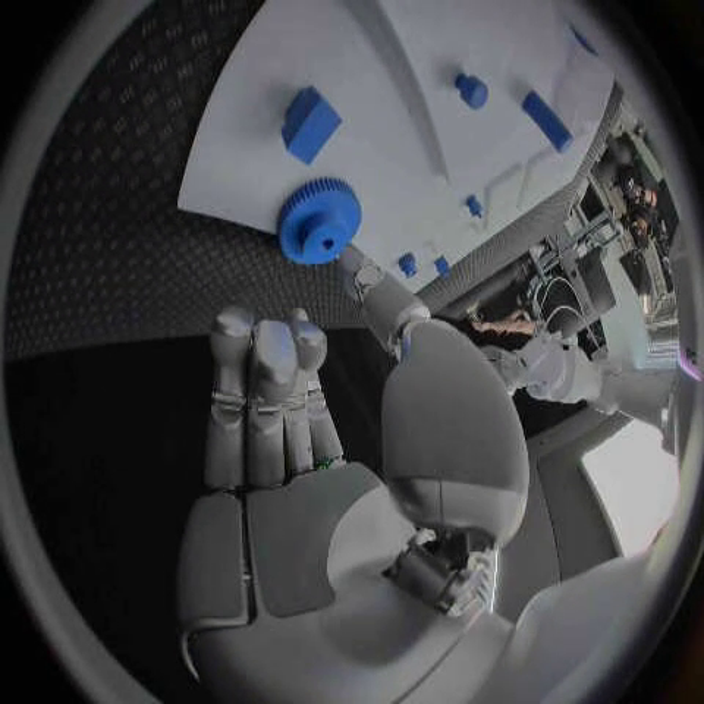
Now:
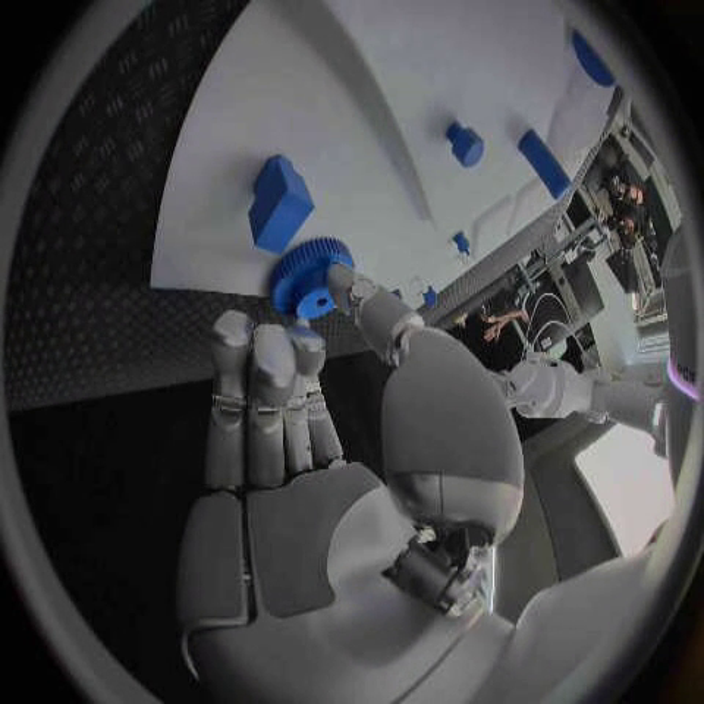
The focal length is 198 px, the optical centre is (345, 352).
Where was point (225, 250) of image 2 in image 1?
[251, 175]
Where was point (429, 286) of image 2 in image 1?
[441, 256]
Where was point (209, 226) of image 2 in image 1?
[239, 148]
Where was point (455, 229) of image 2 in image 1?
[467, 192]
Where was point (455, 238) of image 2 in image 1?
[467, 201]
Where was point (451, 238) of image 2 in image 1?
[463, 201]
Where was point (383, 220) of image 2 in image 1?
[399, 168]
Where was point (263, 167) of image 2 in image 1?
[295, 97]
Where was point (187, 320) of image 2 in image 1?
[205, 255]
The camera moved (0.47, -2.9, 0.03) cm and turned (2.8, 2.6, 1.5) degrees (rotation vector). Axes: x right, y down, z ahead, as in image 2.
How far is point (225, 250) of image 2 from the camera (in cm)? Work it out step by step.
Match in image 1: (251, 175)
Lens distortion: too large to triangulate
Depth ~ 8.3 cm
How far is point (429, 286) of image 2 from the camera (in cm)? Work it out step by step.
Match in image 1: (441, 256)
Lens distortion: too large to triangulate
Depth ~ 28.5 cm
